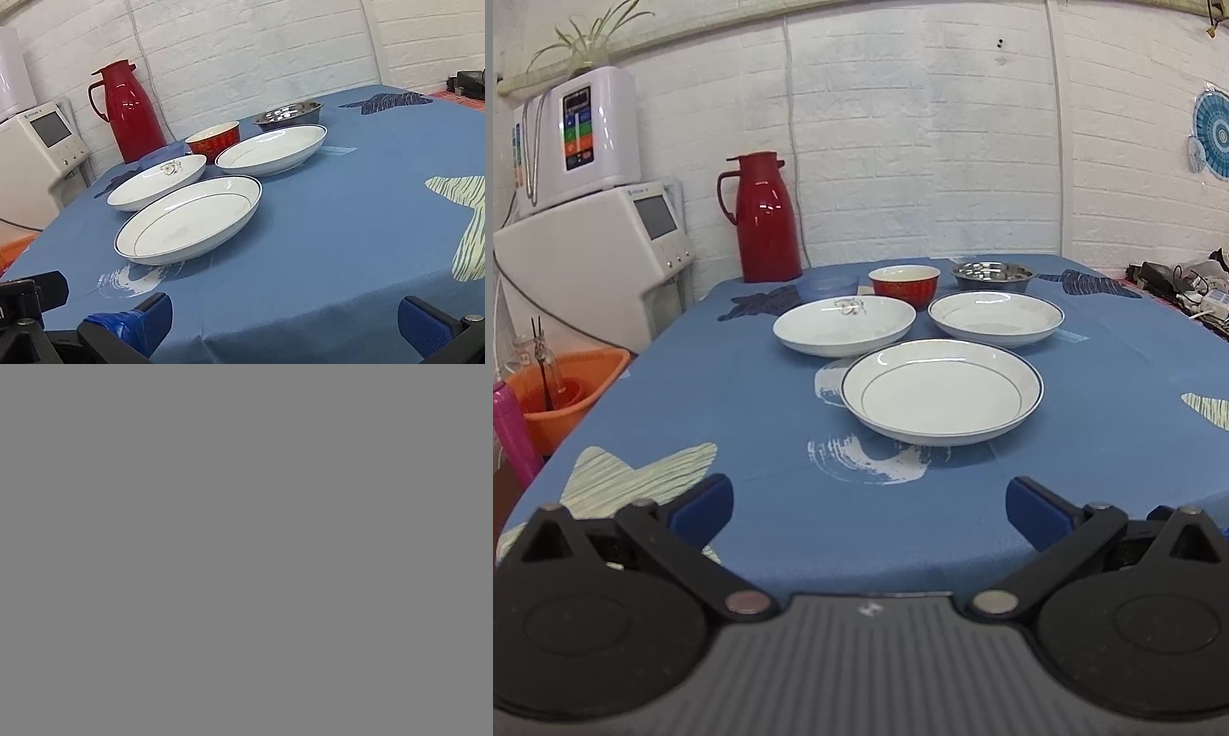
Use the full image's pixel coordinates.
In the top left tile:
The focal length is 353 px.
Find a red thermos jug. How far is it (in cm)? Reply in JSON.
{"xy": [126, 111], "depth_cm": 87.6}
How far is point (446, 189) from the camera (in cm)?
33.0
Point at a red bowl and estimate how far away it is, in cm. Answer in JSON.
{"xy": [213, 141], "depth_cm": 60.6}
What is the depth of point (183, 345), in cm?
23.7
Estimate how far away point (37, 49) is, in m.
0.840
